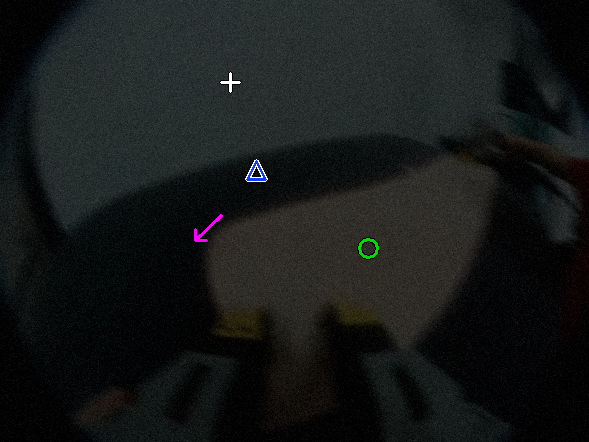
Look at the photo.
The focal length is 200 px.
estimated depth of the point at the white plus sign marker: 0.345 meters
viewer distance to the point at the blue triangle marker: 0.349 meters
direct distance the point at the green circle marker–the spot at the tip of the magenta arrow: 0.170 meters
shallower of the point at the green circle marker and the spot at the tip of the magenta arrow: the point at the green circle marker
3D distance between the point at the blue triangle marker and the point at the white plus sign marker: 0.233 meters
